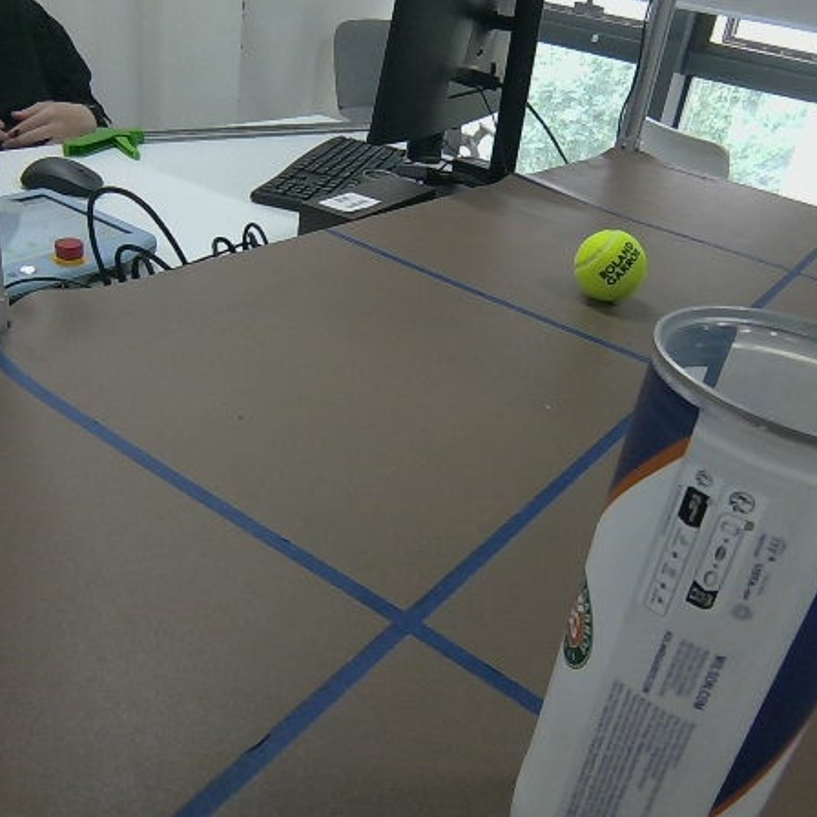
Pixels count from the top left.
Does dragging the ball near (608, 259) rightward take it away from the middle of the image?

yes

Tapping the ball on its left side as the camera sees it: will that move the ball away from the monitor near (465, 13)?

yes

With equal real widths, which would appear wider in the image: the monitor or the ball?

the ball

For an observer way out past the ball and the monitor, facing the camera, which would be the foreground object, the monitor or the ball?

the monitor

